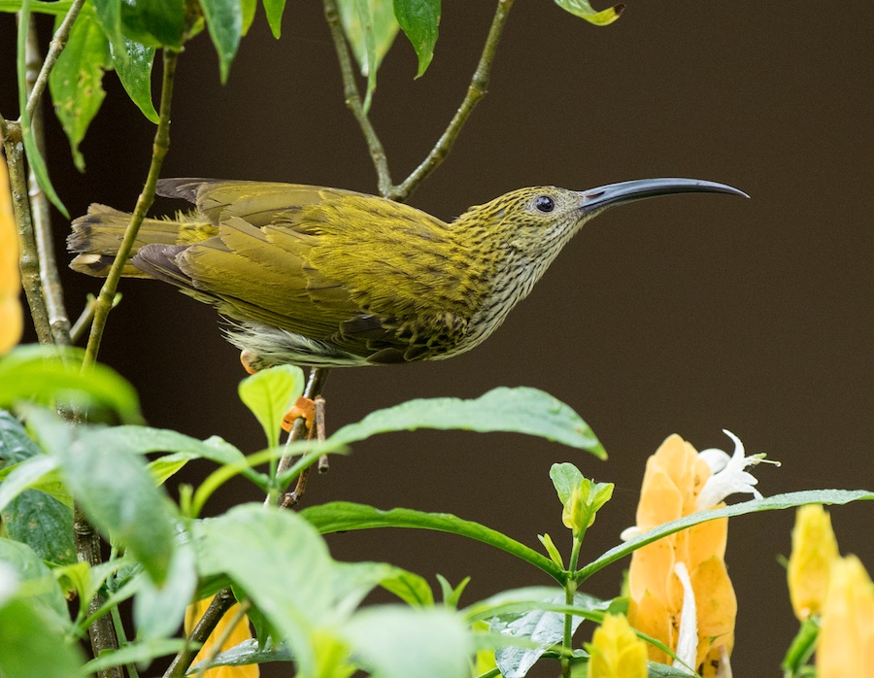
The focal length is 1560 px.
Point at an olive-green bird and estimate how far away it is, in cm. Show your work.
Pixel: (350, 261)
Opposite edges: (73, 266), (743, 193)
Size in pixels = sqrt((743 - 73)^2 + (266 - 193)^2) = 674 px
Actual size ≈ 17.5 cm
Depth = focal length * actual size / size in pixels = 1560 * 17.5 / 674 = 40.5 cm
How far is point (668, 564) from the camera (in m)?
0.262
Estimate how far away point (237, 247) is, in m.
0.393
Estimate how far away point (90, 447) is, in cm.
19.6
